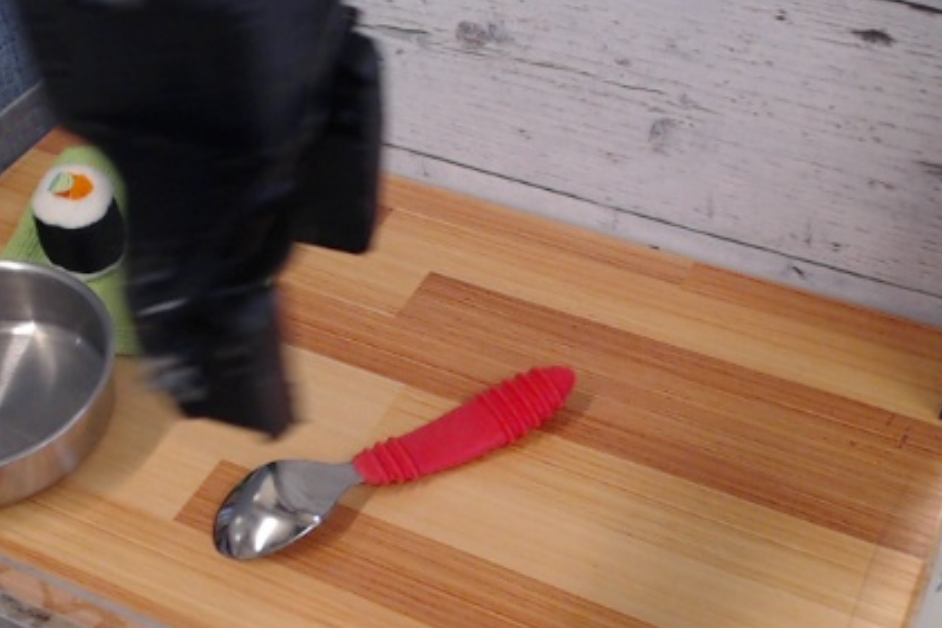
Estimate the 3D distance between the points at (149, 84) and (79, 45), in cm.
1.3
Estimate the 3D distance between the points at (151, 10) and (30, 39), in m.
0.03
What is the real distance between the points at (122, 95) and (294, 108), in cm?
3.1
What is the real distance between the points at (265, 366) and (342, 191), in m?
0.07
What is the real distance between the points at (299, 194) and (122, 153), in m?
0.07
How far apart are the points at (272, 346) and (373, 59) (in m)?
0.07
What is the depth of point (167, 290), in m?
0.23
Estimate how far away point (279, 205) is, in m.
0.27
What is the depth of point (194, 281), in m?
0.23
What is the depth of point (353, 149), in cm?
29.8
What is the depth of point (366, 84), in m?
0.28
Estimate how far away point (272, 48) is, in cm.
22.6
